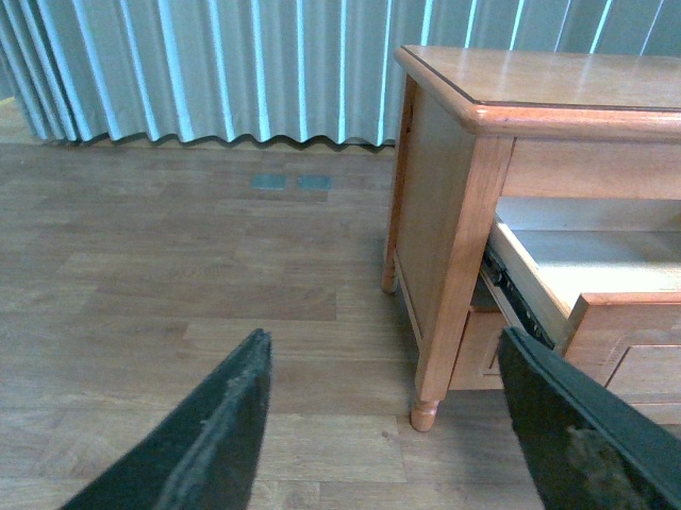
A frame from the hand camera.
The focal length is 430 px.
fingers to the drawer near (x=595, y=309) forward along the approach axis	15.9 centimetres
the drawer near (x=595, y=309) lateral side relative to the gripper	right
